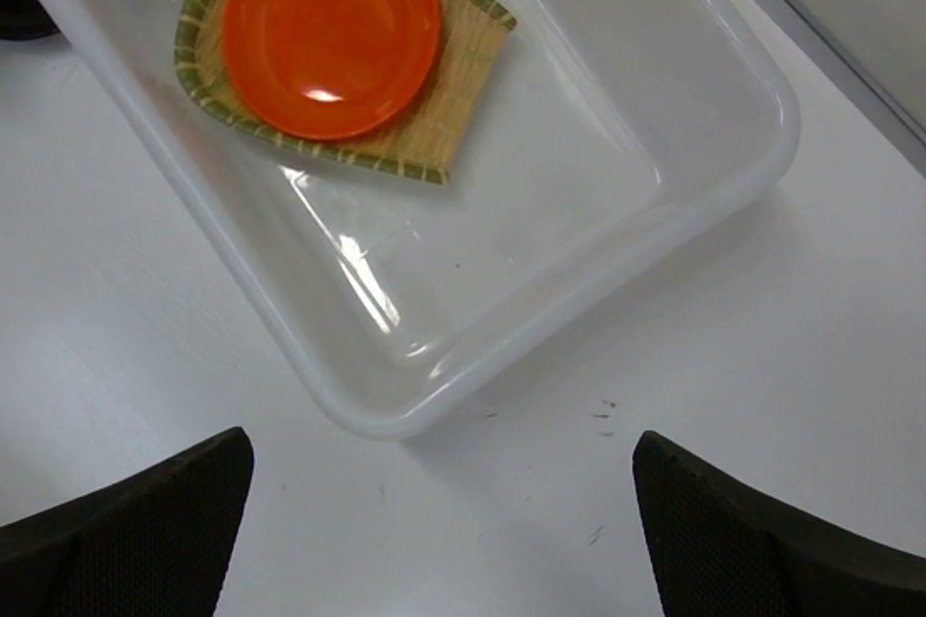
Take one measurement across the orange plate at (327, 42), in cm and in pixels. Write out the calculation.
True size: about 14.5 cm
Opposite edges: (222, 51), (436, 51)
Size in pixels = 436 - 222 = 214 px
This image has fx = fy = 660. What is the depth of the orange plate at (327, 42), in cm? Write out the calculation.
Distance = focal length * true size / size in pixels = 660 * 14.5 / 214 = 44.7 cm
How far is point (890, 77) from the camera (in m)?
0.472
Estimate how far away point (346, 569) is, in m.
0.480
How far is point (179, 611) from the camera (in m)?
0.112
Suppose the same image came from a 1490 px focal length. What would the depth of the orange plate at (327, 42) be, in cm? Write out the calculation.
Distance = focal length * true size / size in pixels = 1490 * 14.5 / 214 = 101.0 cm
